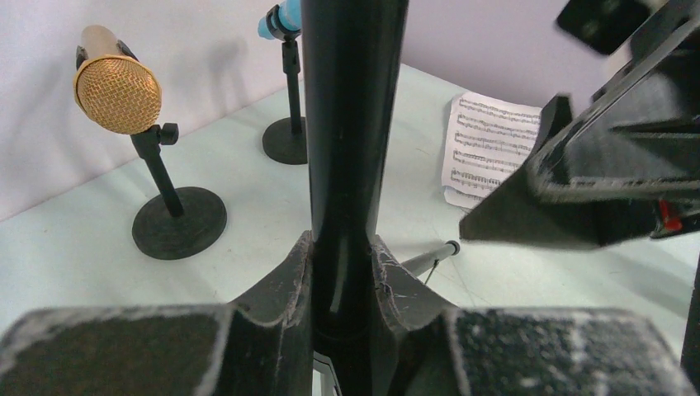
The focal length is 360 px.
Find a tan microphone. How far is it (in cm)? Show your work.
Position in the image: (115, 82)
Opposite edges: (83, 111), (136, 59)
Apparent span = sqrt((136 - 83)**2 + (111 - 59)**2) = 74 px
Real span ~ 4.8 cm
Depth = focal length * real span / apparent span = 360 * 4.8 / 74 = 23.4 cm
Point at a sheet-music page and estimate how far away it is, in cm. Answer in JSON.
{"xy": [492, 125], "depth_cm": 64.2}
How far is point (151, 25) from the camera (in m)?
0.48
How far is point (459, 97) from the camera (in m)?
0.69
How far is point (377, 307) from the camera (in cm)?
7.9
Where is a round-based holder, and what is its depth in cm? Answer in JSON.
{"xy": [171, 238], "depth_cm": 42.3}
